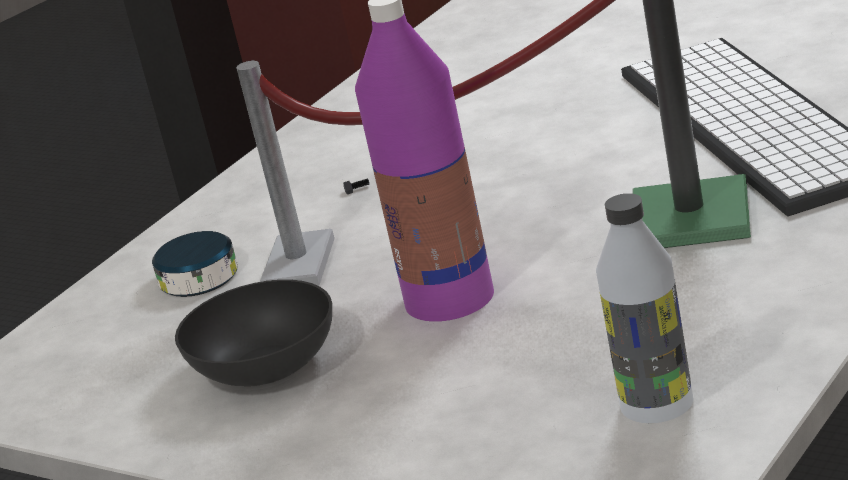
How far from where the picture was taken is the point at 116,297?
2015 millimetres

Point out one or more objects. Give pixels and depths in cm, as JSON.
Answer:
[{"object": "bottle", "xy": [421, 171], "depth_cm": 176.3}, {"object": "keyboard", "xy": [759, 126], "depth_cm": 203.6}]

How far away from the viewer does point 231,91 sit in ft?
10.981

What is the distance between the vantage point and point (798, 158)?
76.86 inches

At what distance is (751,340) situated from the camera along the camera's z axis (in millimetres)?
1696

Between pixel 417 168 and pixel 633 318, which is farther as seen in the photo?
pixel 417 168

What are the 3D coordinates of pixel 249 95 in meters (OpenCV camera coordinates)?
(-0.171, -0.142, 1.897)

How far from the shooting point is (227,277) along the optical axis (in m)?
1.989

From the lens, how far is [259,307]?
73.66 inches

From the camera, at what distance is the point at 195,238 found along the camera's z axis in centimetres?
202.2

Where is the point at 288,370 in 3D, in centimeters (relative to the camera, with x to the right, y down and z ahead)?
(-12.4, 11.9, 176.3)

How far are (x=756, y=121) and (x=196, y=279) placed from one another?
612 mm

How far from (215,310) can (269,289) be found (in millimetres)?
56

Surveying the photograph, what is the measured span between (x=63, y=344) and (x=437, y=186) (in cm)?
44.1

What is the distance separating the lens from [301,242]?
197.6 cm

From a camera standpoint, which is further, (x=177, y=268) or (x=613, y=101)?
(x=613, y=101)

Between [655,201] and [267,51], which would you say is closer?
[655,201]

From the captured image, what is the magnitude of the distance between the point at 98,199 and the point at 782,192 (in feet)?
8.270
